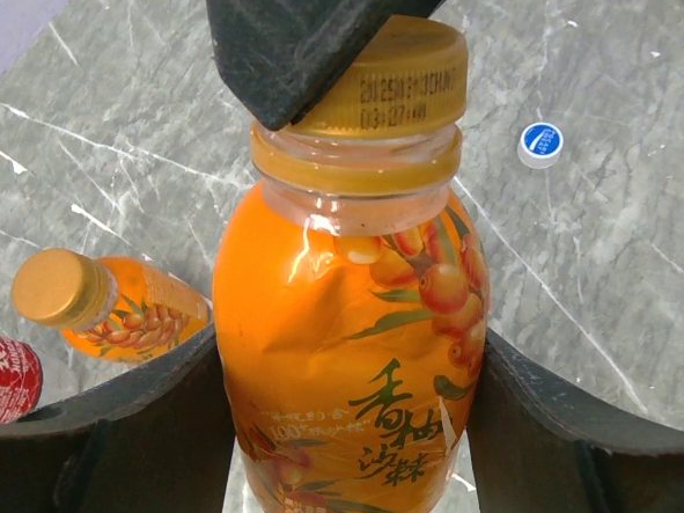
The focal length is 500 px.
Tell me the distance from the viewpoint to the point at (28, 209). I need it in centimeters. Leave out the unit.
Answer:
43.1
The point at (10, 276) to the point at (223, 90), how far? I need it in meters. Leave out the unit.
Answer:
0.226
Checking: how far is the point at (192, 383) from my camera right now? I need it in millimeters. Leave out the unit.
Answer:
103
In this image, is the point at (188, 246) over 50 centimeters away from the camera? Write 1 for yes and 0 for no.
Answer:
0
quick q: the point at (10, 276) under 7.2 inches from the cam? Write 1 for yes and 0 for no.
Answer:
0
